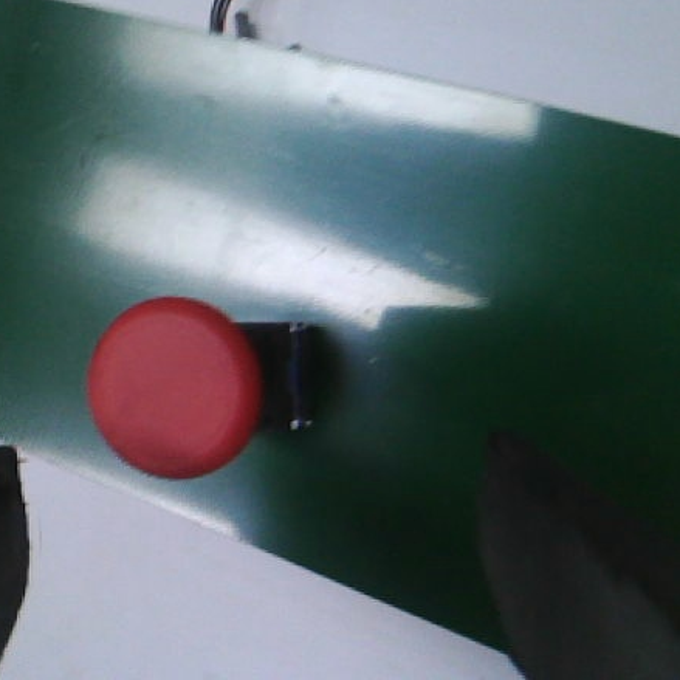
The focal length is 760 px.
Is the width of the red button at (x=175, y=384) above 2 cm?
Yes

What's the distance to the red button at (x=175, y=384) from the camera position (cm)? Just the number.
13.9

